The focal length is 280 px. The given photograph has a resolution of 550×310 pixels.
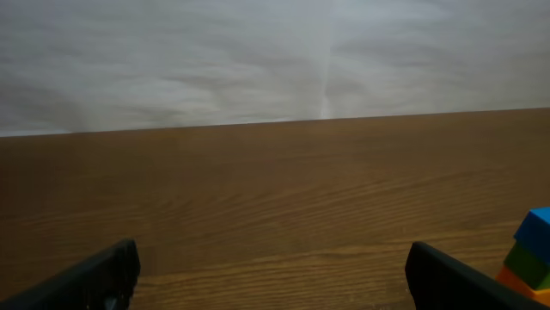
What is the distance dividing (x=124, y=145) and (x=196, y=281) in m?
0.359

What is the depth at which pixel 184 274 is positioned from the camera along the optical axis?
0.294m

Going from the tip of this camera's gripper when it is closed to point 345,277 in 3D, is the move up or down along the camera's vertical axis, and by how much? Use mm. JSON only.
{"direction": "down", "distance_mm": 93}

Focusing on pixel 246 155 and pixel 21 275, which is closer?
pixel 21 275

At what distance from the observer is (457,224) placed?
1.211 ft

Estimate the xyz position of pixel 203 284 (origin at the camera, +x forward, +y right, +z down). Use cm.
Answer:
(28.4, -6.8, 13.2)

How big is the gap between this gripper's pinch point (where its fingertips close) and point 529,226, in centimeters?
22.2

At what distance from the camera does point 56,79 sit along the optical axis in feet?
1.733

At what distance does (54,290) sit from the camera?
0.215 feet

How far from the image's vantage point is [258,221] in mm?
366

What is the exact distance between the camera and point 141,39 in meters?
0.521

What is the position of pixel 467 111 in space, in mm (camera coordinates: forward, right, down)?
(744, 534, -119)

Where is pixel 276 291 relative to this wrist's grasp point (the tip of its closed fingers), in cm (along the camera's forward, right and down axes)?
(18.2, 0.6, 10.0)

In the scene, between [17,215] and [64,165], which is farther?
[64,165]

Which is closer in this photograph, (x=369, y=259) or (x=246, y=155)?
(x=369, y=259)

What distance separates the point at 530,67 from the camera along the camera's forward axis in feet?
2.320

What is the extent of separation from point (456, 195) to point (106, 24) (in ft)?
2.160

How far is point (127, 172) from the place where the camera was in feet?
1.506

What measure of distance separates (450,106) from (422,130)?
0.169 metres

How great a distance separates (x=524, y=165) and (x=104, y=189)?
72.8 centimetres

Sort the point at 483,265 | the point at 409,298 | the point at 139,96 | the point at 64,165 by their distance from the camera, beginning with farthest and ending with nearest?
the point at 139,96 → the point at 64,165 → the point at 483,265 → the point at 409,298

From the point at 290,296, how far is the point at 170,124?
0.466 m

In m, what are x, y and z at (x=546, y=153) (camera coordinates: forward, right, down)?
(0.555, 0.554, -0.004)

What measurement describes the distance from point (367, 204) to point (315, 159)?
0.454 ft

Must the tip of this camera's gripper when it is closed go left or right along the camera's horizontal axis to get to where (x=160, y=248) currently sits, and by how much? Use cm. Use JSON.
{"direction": "left", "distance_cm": 12.8}

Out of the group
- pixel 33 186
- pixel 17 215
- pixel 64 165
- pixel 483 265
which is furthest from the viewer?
pixel 64 165

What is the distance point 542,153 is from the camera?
554mm
